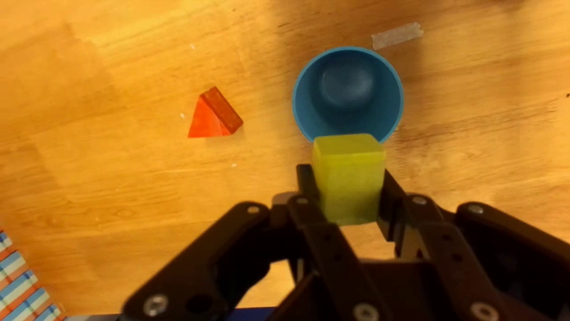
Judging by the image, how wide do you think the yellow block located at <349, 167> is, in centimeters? 2.9 cm, roughly.
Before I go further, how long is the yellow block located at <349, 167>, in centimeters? Approximately 4.1 cm.
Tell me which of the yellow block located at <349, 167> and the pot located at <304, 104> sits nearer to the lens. Pretty sure it's the yellow block.
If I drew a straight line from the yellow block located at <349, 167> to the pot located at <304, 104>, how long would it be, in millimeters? The distance is about 120 mm.
